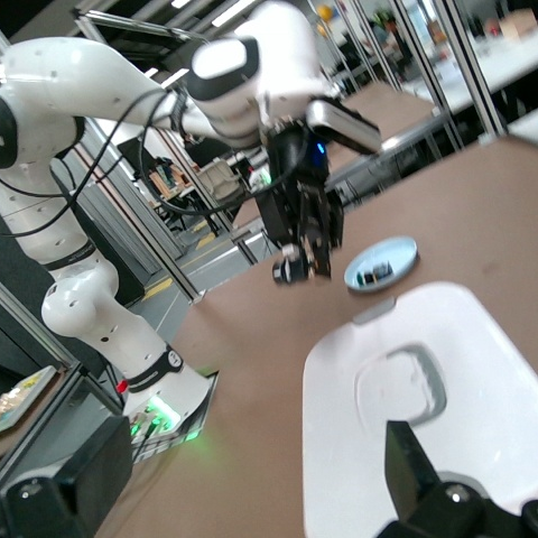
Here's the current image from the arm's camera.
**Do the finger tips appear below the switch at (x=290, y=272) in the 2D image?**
yes

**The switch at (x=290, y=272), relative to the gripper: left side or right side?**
right

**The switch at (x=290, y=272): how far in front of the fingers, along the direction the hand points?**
about 39.4cm

